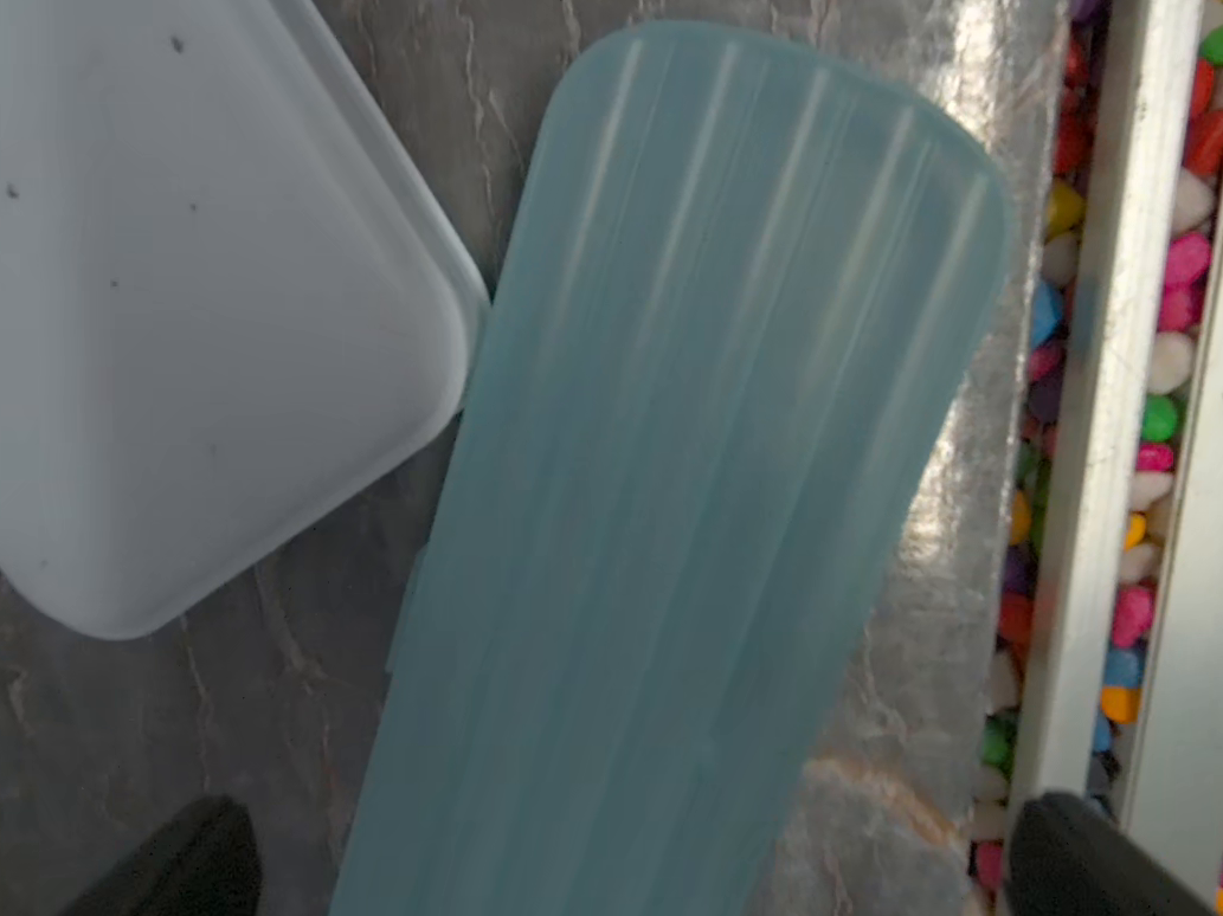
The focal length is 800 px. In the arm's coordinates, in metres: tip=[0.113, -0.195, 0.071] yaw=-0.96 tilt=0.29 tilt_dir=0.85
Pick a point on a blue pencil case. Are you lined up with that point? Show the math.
Blue pencil case: at (699, 486)
Where the gripper would land: (635, 640)
Gap right in the image ≈ 0.011 m
Gap up in the image ≈ 0.026 m
Image right, in the arm's axes = (cos(yaw), sin(yaw)) = (cos(-0.96), sin(-0.96)) = (0.574, -0.819)
Image up, in the arm's axes = (-sin(yaw), cos(yaw)) = (0.819, 0.574)
Move = gap right · image right + gap up · image up = 0.011 · (0.574, -0.819) + 0.026 · (0.819, 0.574) = (0.028, 0.006) m
New position = tip + move = (0.113, -0.195) + (0.028, 0.006) = (0.141, -0.189) m
Distance to move = √(0.028² + 0.006²) = 0.029 m
Lined up (within 0.02 m)? 0.029 ≥ 0.02, so no
